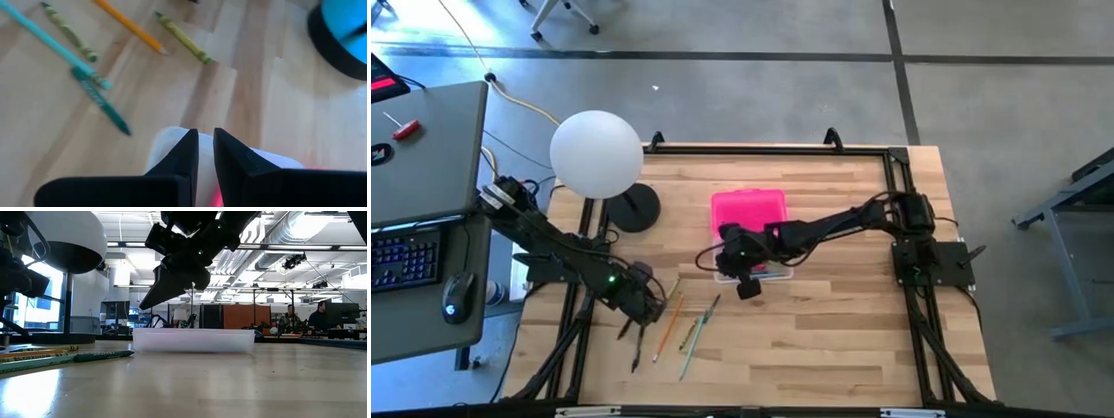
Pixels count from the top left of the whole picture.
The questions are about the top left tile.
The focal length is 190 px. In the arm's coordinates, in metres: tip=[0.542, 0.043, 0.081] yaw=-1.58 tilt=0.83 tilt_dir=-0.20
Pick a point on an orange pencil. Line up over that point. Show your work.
Orange pencil: pixel (129, 26)
Spot straight below the gripper: (180, 158)
Gap right in the image ≈ -0.065 m
Gap up in the image ≈ 0.143 m
Image right, in the arm's axes = (cos(yaw), sin(yaw)) = (cos(-1.58), sin(-1.58)) = (-0.009, -1.000)
Image up, in the arm's axes = (-sin(yaw), cos(yaw)) = (1.000, -0.009)
Move = gap right × image right + gap up × image up = -0.065 × (-0.009, -1.000) + 0.143 × (1.000, -0.009) = (0.144, 0.064) m
New position = tip + move = (0.542, 0.043) + (0.144, 0.064) = (0.686, 0.107) m
Length of the move = √(0.144² + 0.064²) = 0.158 m
Lined up already (within 0.02 m)? 0.158 ≥ 0.02, so no
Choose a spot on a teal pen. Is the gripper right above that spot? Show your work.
Teal pen: pixel (57, 49)
Spot straight below the gripper: (180, 158)
Gap right in the image ≈ -0.130 m
Gap up in the image ≈ 0.100 m
Image right, in the arm's axes = (cos(yaw), sin(yaw)) = (cos(-1.58), sin(-1.58)) = (-0.009, -1.000)
Image up, in the arm's axes = (-sin(yaw), cos(yaw)) = (1.000, -0.009)
Move = gap right × image right + gap up × image up = -0.130 × (-0.009, -1.000) + 0.100 × (1.000, -0.009) = (0.101, 0.129) m
New position = tip + move = (0.542, 0.043) + (0.101, 0.129) = (0.643, 0.172) m
Length of the move = √(0.101² + 0.129²) = 0.164 m
Lined up (within 0.02 m)? 0.164 ≥ 0.02, so no
